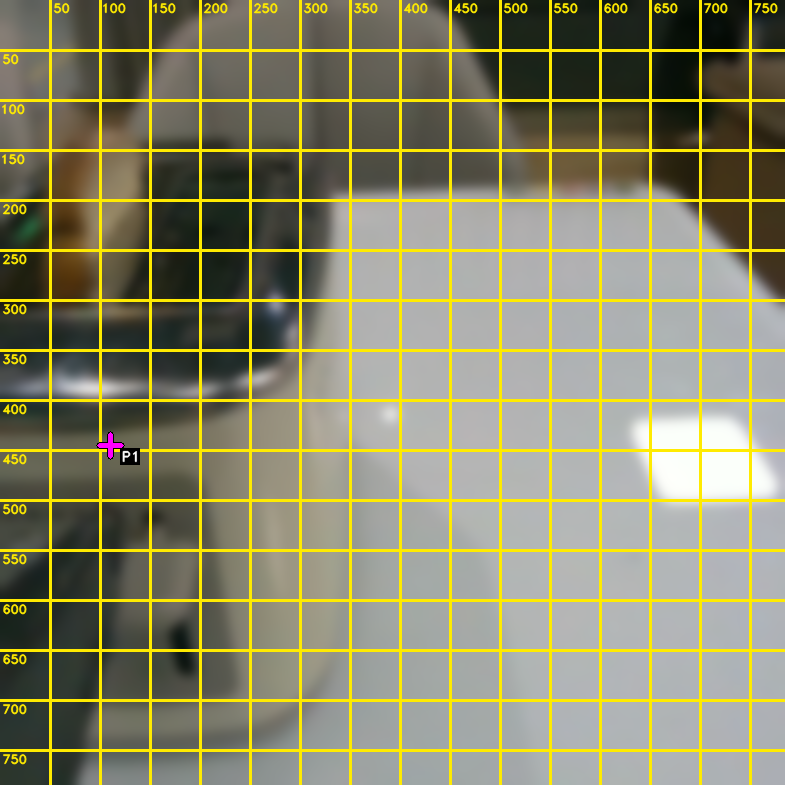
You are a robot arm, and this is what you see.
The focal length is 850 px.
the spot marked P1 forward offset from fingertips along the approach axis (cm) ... 12.5
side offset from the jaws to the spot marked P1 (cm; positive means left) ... +8.5
